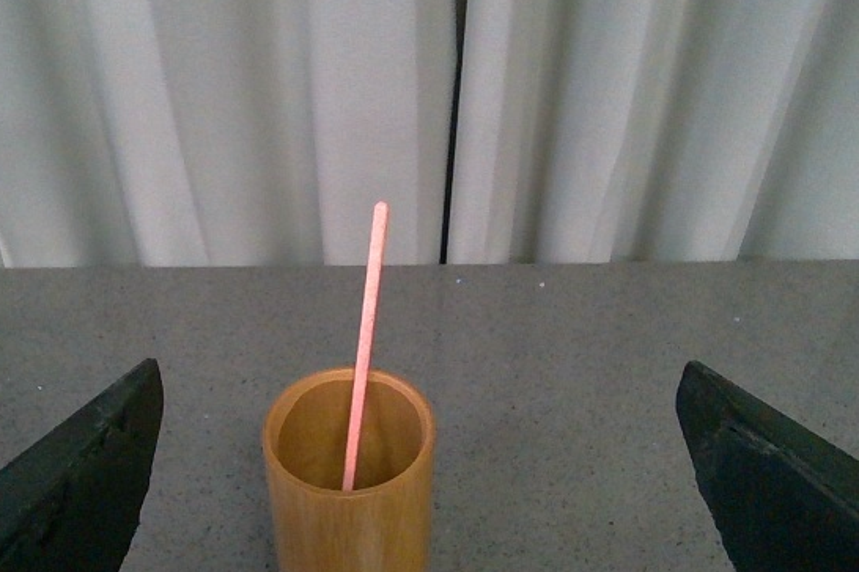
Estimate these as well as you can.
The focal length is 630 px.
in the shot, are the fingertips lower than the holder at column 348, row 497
no
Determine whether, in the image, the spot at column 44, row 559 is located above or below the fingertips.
below
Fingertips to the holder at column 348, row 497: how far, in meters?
~0.186 m
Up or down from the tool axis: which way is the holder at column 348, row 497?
down
